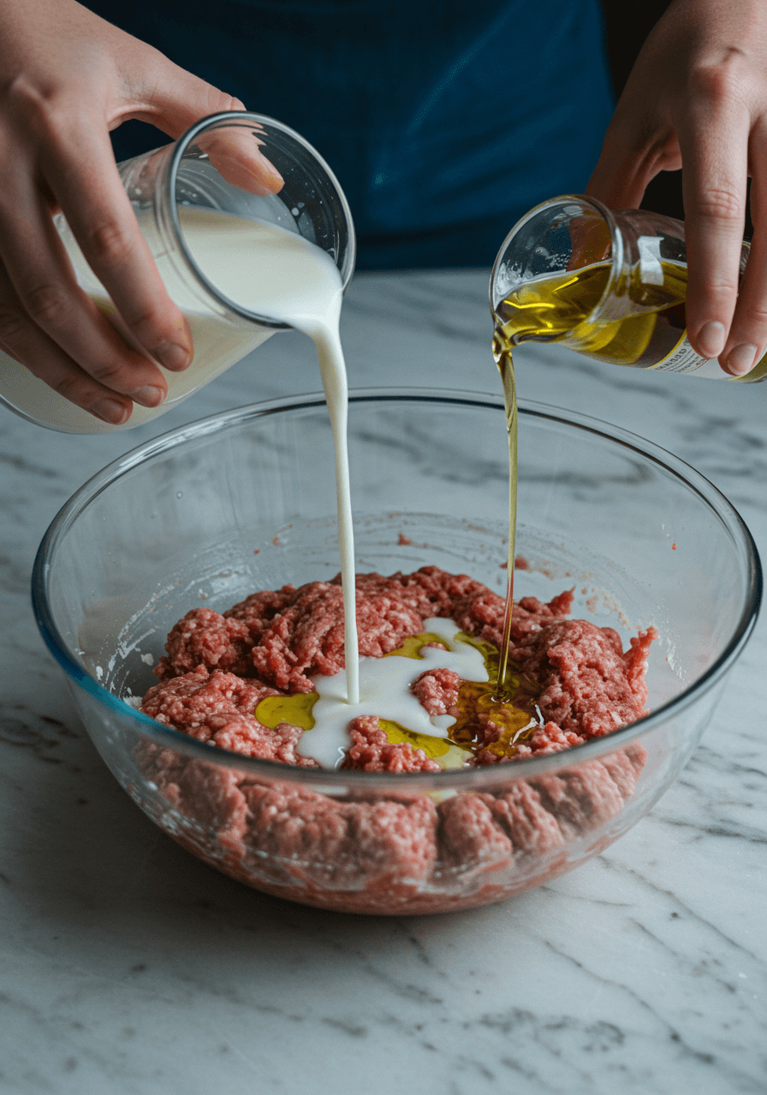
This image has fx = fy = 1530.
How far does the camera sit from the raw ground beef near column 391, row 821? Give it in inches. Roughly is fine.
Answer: approximately 20 in
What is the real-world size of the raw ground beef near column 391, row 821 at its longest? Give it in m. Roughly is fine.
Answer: approximately 0.17 m
